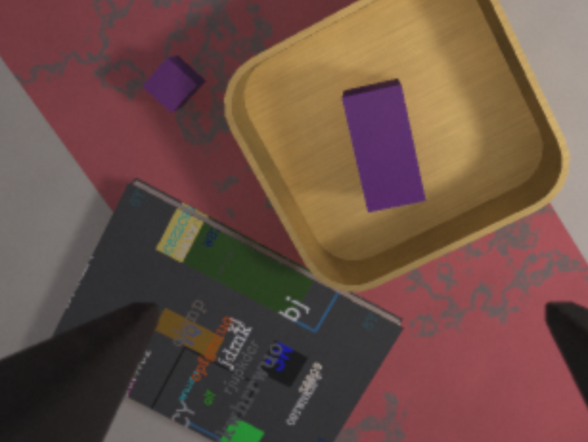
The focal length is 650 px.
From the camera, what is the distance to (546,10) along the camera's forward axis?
0.400 meters

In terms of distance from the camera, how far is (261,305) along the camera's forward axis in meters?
0.469

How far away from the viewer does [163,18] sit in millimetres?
428

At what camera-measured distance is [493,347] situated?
0.476 m
